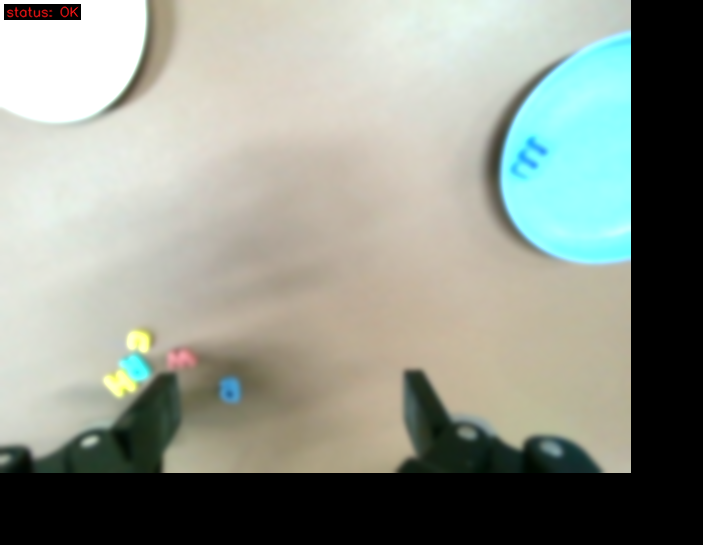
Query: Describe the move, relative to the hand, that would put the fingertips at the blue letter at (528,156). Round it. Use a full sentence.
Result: In gripper coordinates, the offset from the fingertips to the blue letter at (528,156) is 0.20m right, 0.11m up and 0.19m forward.
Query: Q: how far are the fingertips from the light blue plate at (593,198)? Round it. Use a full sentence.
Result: The light blue plate at (593,198) lies roughly 0.35m from the fingertips.
